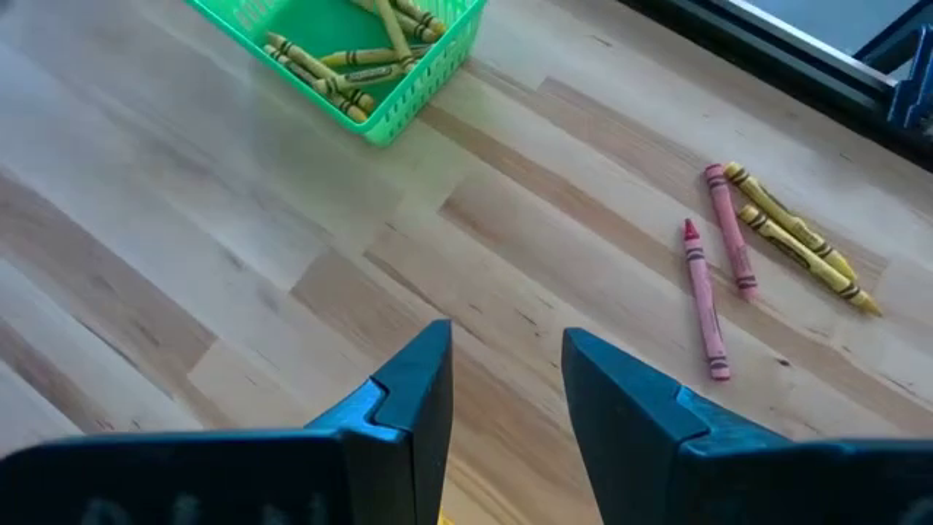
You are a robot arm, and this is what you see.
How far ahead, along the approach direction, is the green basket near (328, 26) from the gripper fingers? 0.251m
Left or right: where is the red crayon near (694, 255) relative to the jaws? right
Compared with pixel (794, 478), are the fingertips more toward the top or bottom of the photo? top
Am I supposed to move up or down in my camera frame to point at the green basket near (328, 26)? up
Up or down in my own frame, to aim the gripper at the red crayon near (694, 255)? down
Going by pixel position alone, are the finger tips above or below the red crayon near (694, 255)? below
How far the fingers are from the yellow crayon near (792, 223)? 0.235m
